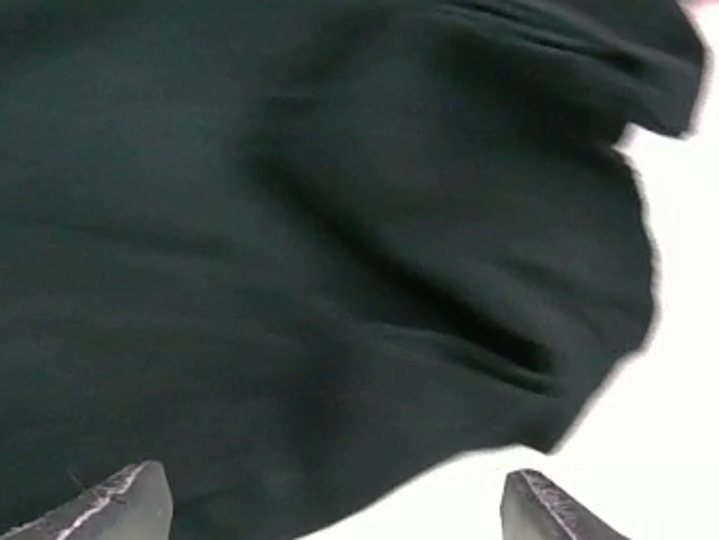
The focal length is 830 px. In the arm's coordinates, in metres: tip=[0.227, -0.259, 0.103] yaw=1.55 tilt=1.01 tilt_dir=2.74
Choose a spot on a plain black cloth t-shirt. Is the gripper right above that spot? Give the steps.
Plain black cloth t-shirt: pixel (230, 182)
Spot straight below the gripper: (184, 459)
Offset right in the image ≈ 0.013 m
Offset up in the image ≈ 0.076 m
Image right, in the arm's axes = (cos(yaw), sin(yaw)) = (cos(1.55), sin(1.55)) = (0.021, 1.000)
Image up, in the arm's axes = (-sin(yaw), cos(yaw)) = (-1.000, 0.021)
Move = offset right × image right + offset up × image up = 0.013 × (0.021, 1.000) + 0.076 × (-1.000, 0.021) = (-0.076, 0.015) m
Goal = tip + move = (0.227, -0.259) + (-0.076, 0.015) = (0.151, -0.244) m
Length of the move = √((-0.076)² + 0.015²) = 0.077 m
Lined up (within 0.02 m)? 0.077 ≥ 0.02, so no
